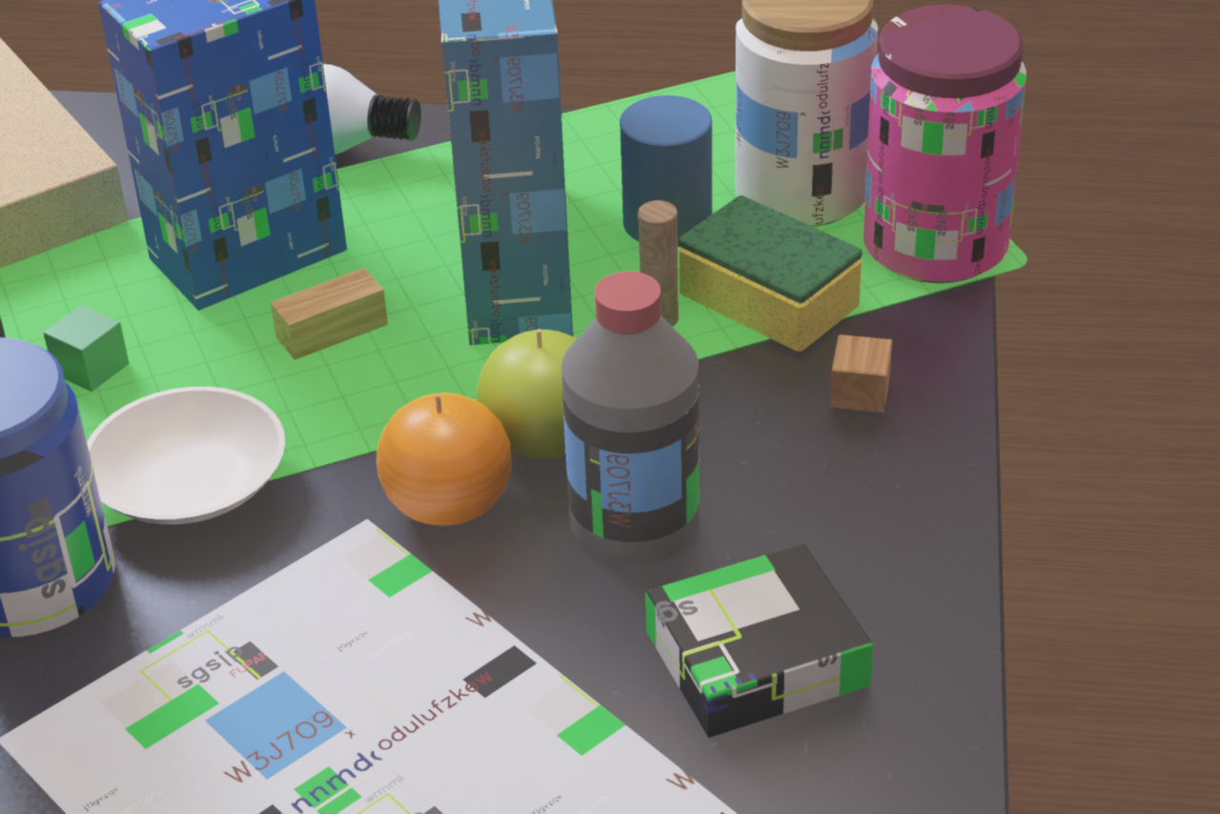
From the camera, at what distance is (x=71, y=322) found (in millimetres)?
1196

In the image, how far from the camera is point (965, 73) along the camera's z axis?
1160 millimetres

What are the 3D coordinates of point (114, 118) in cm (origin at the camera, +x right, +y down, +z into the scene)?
(-31.1, -18.1, 140.8)

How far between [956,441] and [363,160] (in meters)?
0.427

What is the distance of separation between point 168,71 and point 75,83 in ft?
5.635

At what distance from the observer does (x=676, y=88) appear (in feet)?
4.639

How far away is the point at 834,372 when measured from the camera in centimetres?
115.2

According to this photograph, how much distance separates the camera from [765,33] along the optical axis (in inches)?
47.98

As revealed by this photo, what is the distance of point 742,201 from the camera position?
4.087ft

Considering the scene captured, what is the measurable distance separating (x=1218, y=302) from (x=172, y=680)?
1.611 metres

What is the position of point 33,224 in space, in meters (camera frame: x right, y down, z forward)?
(-0.330, -0.105, 1.283)

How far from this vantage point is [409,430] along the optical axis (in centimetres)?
107.6

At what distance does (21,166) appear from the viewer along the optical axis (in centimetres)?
129.5

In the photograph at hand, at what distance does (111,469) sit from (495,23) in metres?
0.296

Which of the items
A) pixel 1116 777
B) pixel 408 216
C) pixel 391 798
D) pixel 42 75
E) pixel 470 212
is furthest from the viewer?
pixel 42 75

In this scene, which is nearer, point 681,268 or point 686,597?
point 686,597

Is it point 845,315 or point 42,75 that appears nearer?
point 845,315
